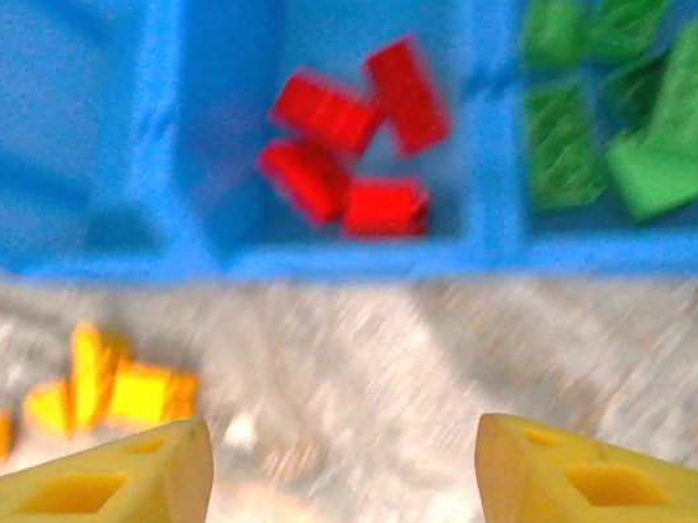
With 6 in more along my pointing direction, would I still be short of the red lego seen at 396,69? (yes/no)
Yes.

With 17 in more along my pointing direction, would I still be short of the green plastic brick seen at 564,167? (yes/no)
No.

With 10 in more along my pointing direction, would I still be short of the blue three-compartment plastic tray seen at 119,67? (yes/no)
Yes.

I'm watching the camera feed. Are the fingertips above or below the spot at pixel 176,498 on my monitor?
Above.

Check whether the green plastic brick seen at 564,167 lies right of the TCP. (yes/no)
Yes.

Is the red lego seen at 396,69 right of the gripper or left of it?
Right.

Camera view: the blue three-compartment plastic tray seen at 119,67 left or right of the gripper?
Left.

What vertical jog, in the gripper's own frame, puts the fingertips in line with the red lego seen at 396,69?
1.6 in up.

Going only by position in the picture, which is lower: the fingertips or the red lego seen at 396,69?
The fingertips.

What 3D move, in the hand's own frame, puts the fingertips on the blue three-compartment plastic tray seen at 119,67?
6.8 in to the left / 1.3 in up / 13.8 in forward.

